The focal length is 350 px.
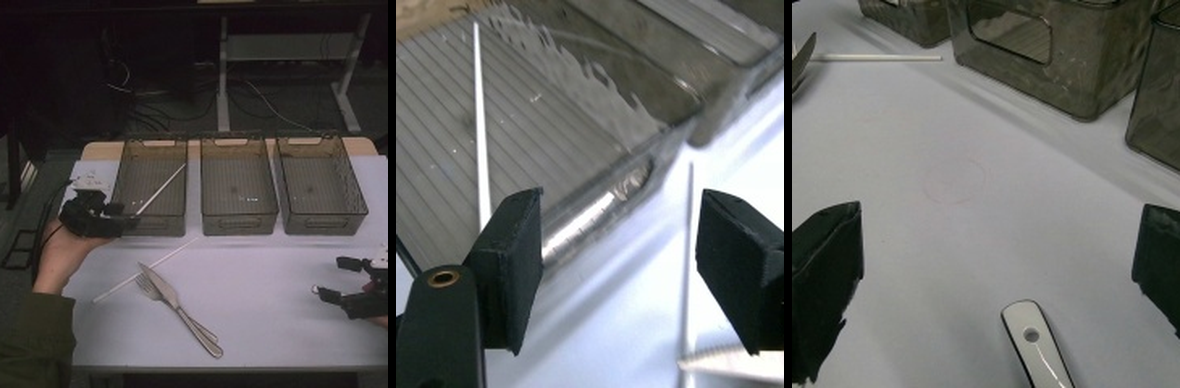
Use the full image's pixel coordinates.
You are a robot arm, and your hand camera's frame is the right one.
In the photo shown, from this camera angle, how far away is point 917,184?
8.65 inches

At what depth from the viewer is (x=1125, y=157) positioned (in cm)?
21.8

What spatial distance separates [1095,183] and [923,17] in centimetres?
23.0

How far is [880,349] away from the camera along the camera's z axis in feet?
0.501

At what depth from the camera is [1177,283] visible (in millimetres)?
84

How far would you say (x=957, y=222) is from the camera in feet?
0.644

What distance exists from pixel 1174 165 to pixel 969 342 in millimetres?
149

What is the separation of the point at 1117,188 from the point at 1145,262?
11.2cm

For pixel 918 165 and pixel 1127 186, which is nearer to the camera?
pixel 1127 186

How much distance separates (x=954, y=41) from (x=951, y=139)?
0.108 m

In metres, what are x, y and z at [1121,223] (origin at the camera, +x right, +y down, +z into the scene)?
(0.069, 0.015, 0.186)

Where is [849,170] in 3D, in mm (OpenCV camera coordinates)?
(-93, -16, 234)

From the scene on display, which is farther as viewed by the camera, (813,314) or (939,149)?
(939,149)

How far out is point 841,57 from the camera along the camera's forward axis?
0.351m

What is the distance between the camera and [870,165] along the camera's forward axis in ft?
0.773

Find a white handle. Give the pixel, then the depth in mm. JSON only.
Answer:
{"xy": [1040, 348], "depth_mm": 137}

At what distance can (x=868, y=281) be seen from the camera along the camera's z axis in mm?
176

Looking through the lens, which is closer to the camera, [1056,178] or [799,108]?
[1056,178]
